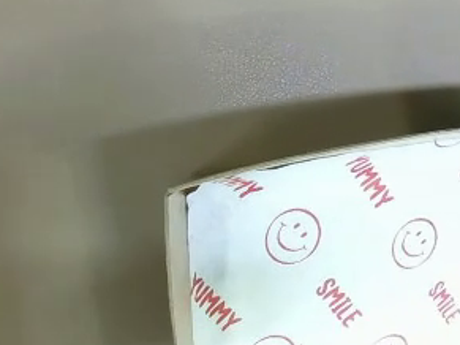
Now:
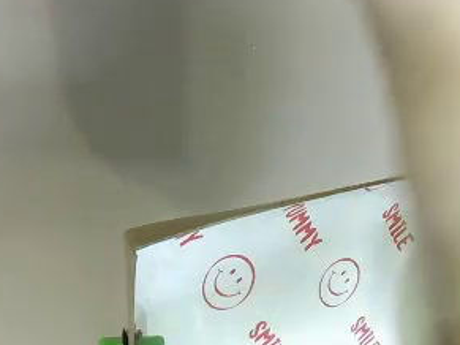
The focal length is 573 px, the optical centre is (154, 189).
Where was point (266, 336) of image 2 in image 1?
moved
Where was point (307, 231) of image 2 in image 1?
moved
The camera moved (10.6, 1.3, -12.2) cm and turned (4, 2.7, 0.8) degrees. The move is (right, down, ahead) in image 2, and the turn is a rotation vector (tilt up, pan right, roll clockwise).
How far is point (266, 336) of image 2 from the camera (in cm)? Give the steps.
Match in image 1: it moved, so can't triangulate
Depth ≈ 15.6 cm
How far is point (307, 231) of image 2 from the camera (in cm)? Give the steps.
Match in image 1: it moved, so can't triangulate
Depth ≈ 15.4 cm
